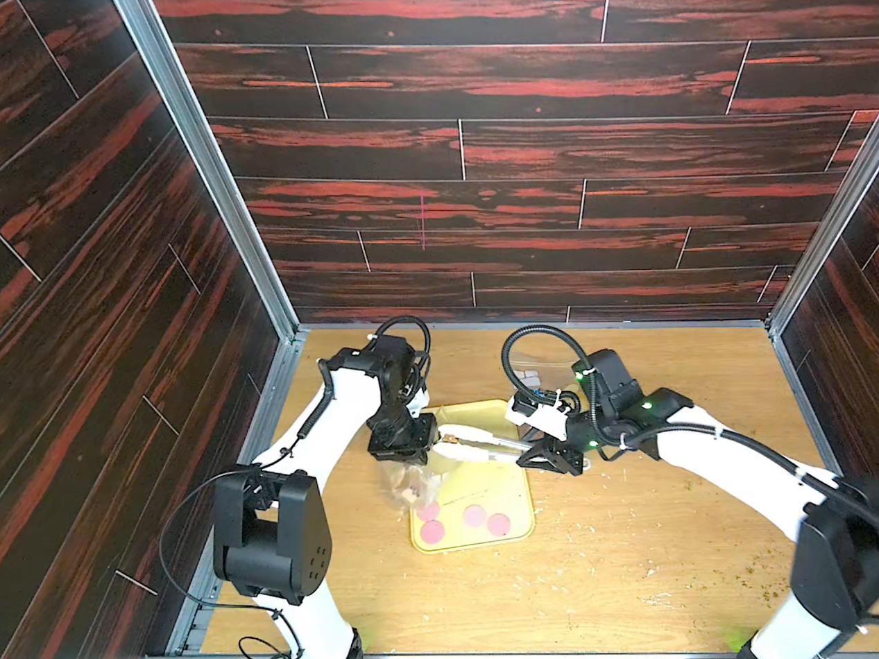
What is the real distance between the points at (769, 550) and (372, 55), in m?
1.039
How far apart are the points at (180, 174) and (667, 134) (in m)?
0.838
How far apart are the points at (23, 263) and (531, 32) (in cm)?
70.9
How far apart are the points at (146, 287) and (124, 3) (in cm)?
39.6
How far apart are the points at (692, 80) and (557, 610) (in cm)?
87.5
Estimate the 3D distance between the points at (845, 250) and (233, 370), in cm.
124.1
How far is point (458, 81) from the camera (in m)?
0.806
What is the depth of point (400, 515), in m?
0.928
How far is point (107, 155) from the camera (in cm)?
70.4
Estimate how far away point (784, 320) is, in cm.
120.5
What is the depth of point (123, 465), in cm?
73.9
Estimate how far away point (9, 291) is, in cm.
57.0
